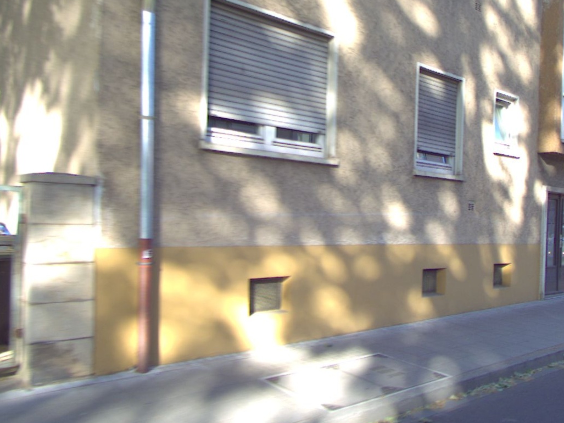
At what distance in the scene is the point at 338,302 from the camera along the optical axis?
650cm

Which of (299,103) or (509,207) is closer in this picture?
(299,103)

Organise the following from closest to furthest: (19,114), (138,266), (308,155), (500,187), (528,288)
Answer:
(138,266) < (308,155) < (19,114) < (500,187) < (528,288)

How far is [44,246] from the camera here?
4389 mm

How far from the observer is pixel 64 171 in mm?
5346

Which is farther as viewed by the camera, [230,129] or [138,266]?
[230,129]

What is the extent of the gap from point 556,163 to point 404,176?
14.8 feet

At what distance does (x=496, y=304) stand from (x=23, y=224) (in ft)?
23.7

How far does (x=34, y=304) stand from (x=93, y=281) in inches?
20.0

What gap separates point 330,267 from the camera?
6.42 metres

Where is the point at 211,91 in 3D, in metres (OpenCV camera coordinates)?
(-0.71, -1.16, 5.50)

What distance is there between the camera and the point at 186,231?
521cm

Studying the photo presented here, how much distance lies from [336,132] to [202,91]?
1.87 m

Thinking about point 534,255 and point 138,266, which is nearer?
point 138,266

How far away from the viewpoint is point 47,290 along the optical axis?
4.39 meters

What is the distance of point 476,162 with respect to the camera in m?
8.38

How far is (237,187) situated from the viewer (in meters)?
5.58

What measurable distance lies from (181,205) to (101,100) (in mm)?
1139

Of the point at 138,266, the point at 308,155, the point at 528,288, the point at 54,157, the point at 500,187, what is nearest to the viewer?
the point at 138,266

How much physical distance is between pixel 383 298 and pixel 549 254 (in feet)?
21.9

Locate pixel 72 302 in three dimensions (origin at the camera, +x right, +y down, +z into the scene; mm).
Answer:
(-1733, 723, 4523)

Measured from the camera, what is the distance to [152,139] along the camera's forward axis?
4.94 meters

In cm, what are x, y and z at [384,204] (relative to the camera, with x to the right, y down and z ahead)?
(133, -8, 704)
